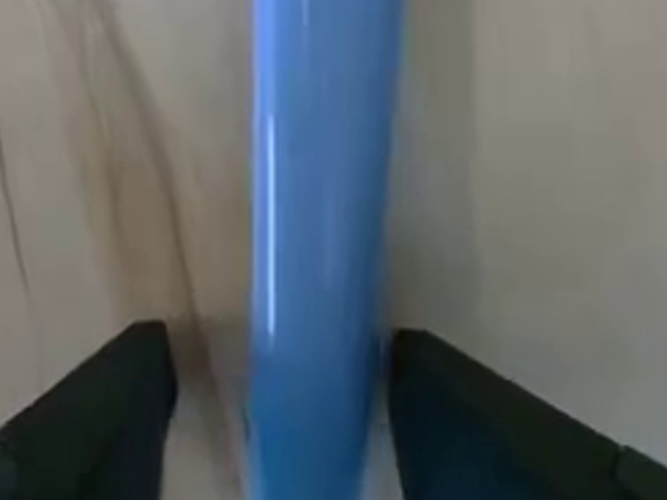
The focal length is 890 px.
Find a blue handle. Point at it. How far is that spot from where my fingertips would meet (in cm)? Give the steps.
Where the fingertips would meet: pixel (294, 378), depth: about 11.0 cm
Blue handle: pixel (318, 135), depth: about 10.0 cm
Ahead = object depth - fingertip depth = 10.0 - 11.0 = -1.0 cm
Right of the fingertips: about 0.2 cm
Down from the fingertips: about -2.9 cm
Total distance = sqrt(ahead^2 + right^2 + down^2) = sqrt((-1.0)^2 + 0.2^2 + (-2.9)^2) = 3.1 cm
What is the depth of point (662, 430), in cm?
12.6
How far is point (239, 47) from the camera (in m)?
0.12
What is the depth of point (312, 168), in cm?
10.1
